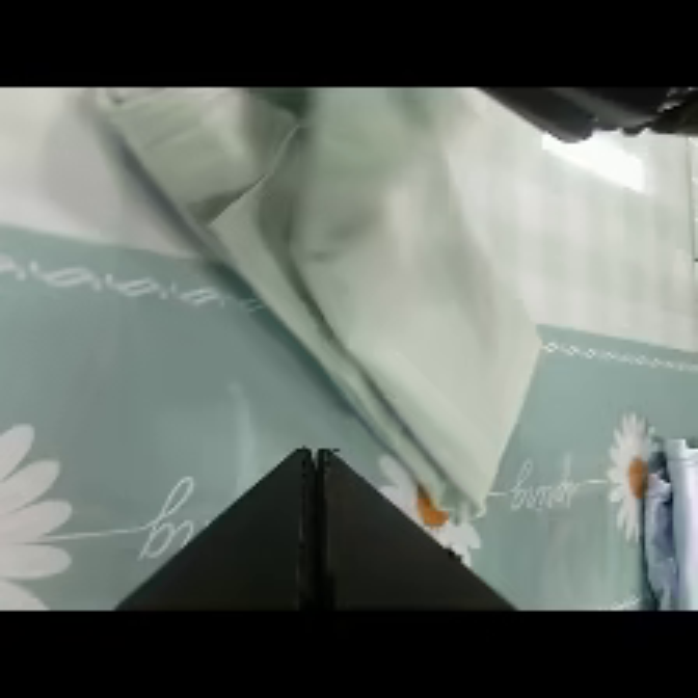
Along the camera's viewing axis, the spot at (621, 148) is 735 millimetres out.
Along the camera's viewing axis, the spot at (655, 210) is 783 millimetres out.
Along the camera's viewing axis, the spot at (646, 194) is 770 millimetres out.
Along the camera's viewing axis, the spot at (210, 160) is 387 millimetres out.
